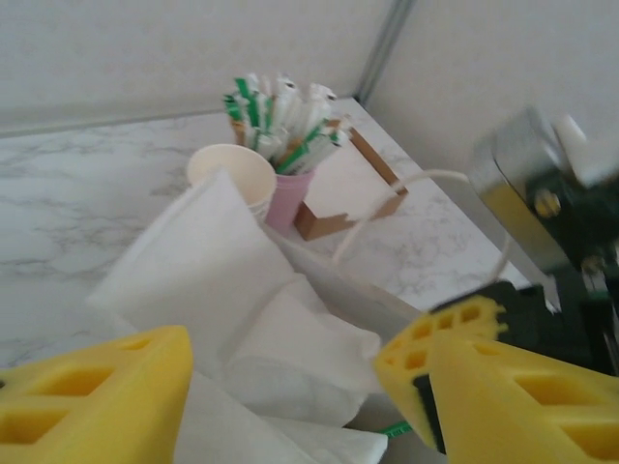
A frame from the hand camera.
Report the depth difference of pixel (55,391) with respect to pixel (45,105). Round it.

Roughly -51 cm.

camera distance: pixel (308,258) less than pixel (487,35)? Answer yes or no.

Yes.

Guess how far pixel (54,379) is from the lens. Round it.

Roughly 7 cm.

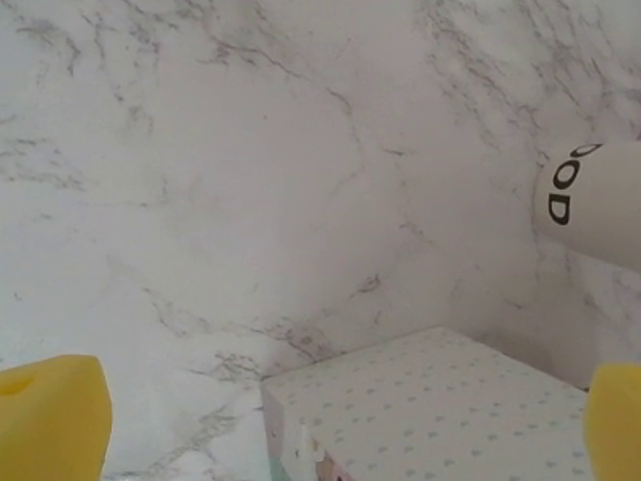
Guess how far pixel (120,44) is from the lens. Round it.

Roughly 26 cm.

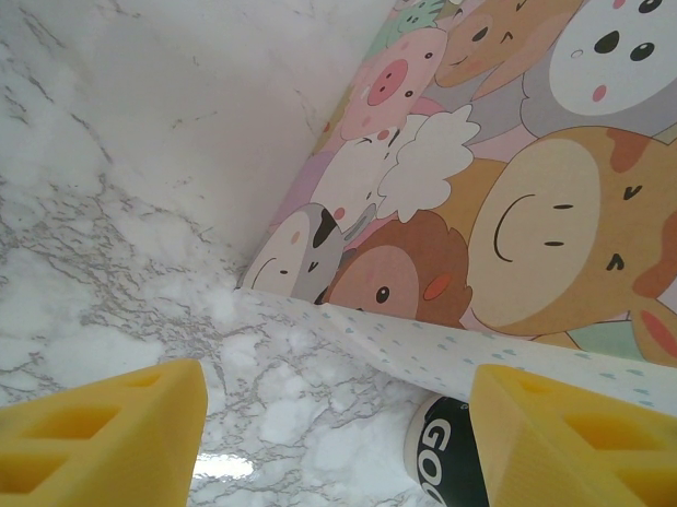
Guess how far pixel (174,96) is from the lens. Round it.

Roughly 17 cm.

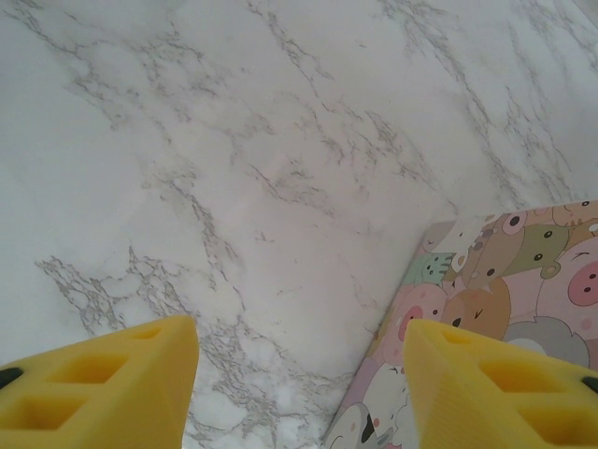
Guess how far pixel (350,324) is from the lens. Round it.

Roughly 30 cm.

